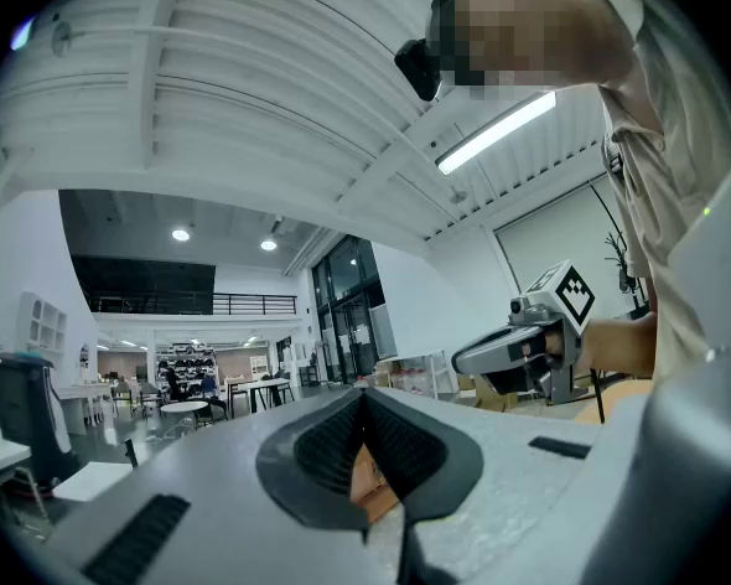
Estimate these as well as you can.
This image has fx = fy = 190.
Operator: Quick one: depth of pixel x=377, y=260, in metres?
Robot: 4.44 m.
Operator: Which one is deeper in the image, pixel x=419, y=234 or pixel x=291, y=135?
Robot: Pixel x=419, y=234.
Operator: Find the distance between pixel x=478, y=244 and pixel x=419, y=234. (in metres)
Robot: 1.01 m.
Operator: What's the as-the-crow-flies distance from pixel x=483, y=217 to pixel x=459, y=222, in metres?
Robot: 0.42 m.
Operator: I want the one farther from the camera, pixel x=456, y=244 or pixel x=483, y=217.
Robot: Pixel x=456, y=244.
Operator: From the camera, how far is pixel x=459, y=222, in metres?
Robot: 2.94 m.
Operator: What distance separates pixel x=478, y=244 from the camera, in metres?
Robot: 2.79 m.
